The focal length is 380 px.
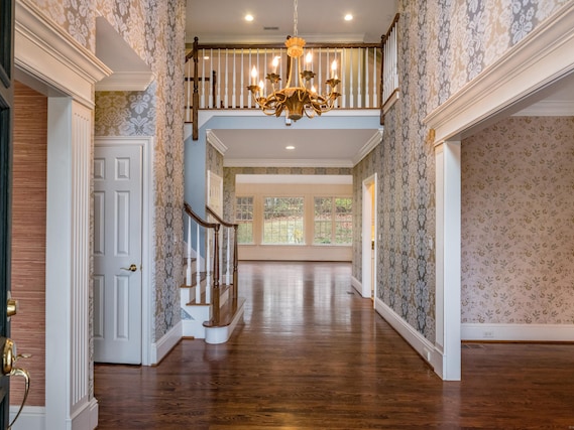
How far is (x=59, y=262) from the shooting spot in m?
2.11

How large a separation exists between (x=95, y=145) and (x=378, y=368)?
3301 mm

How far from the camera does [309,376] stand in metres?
3.24

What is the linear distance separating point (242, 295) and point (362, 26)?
5051 mm

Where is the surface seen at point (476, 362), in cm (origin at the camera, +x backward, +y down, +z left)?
(-364, 141, -181)

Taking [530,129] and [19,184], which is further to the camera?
[530,129]

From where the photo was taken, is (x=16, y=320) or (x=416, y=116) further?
(x=416, y=116)

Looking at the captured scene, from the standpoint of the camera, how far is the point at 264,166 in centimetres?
984

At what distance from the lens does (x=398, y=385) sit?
10.1ft

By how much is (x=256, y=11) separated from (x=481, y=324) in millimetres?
5461

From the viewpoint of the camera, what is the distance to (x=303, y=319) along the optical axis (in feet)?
16.7

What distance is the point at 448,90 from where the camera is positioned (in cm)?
313

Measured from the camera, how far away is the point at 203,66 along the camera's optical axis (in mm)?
5424

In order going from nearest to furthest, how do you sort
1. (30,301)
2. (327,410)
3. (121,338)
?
1. (30,301)
2. (327,410)
3. (121,338)

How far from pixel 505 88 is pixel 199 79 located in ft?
13.5

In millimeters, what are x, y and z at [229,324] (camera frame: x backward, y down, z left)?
(-4178, 1218, 638)

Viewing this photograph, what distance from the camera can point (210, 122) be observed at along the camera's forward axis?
17.4ft

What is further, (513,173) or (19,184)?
(513,173)

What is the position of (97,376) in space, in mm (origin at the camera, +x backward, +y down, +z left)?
(-3203, 1377, 1619)

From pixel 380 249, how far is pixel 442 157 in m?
2.53

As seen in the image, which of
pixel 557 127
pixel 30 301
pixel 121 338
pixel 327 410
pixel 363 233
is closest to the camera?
pixel 30 301

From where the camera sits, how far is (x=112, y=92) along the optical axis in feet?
11.3

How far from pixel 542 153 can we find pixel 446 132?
6.45 ft
